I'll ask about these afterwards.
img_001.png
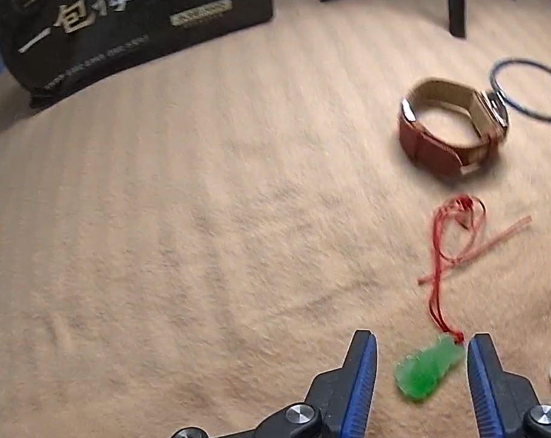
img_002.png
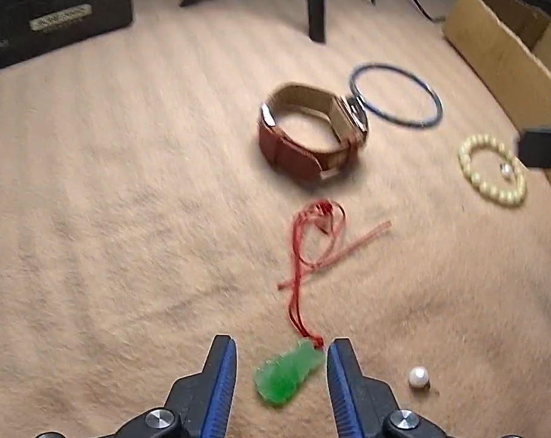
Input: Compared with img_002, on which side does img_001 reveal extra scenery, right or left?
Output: left
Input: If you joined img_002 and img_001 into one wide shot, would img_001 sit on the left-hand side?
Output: yes
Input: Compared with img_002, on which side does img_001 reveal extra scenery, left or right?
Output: left
